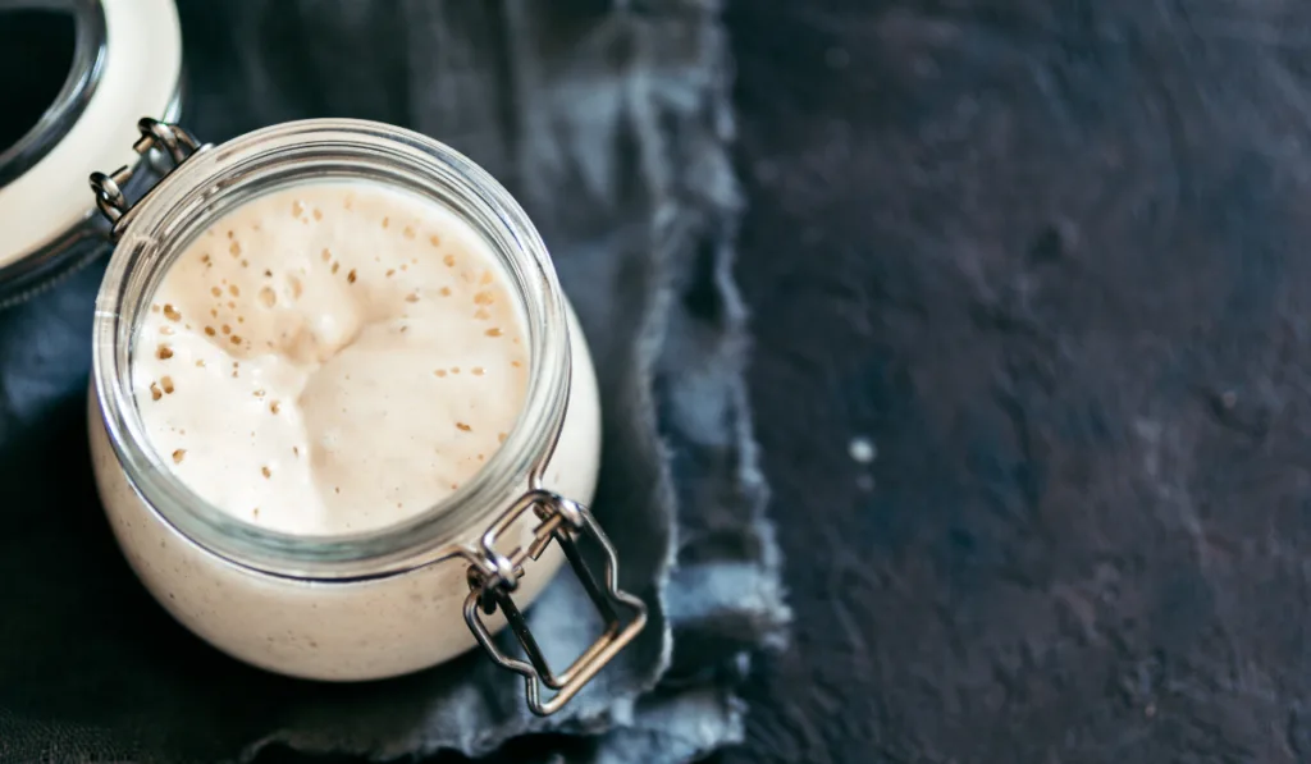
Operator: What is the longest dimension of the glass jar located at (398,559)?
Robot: My estimate is 15.1 centimetres.
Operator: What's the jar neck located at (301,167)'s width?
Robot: Something like 9.9 centimetres.
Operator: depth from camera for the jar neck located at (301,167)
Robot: The depth is 45.1 centimetres.
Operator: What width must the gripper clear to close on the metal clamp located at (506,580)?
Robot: Maybe 3.2 centimetres.
